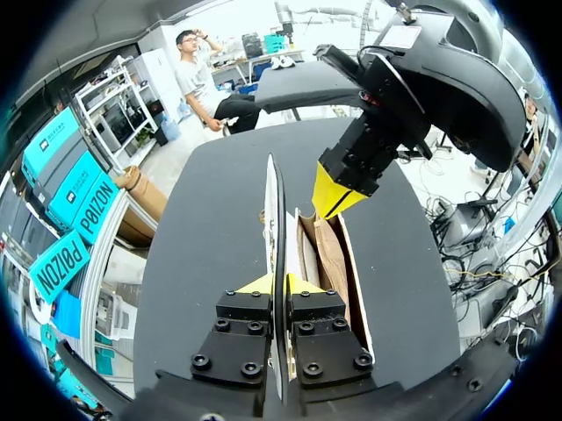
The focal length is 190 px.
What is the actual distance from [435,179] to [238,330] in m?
2.068

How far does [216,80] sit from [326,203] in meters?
5.083

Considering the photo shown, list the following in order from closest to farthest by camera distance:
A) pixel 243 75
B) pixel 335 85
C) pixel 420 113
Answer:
pixel 420 113 → pixel 335 85 → pixel 243 75

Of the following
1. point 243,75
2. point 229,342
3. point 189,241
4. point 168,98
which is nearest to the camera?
point 229,342

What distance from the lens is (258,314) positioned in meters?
0.076

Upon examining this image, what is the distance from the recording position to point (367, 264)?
1.015ft

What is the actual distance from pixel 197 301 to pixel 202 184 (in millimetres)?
353

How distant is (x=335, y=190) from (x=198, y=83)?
1668 millimetres

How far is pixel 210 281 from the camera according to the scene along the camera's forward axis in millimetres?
344

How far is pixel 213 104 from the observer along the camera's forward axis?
51.90 inches

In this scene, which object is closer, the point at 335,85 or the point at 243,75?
the point at 335,85

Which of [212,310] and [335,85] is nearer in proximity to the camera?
[212,310]

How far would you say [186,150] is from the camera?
2527 mm

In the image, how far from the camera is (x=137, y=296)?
3.188 ft

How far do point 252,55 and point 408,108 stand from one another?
4779 mm

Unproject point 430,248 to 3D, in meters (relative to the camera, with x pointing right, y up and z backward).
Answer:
(0.315, -0.083, -0.290)

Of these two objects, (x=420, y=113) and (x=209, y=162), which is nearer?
(x=420, y=113)

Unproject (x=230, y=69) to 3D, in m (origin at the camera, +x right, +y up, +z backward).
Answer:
(-1.230, 3.420, -3.502)

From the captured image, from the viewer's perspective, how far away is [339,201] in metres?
0.152

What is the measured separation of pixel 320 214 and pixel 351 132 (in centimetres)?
7.5

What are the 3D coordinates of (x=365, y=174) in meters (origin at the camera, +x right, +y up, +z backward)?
(0.067, 0.027, -0.133)

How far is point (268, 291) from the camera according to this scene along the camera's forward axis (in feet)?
0.309

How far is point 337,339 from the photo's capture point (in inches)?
2.36
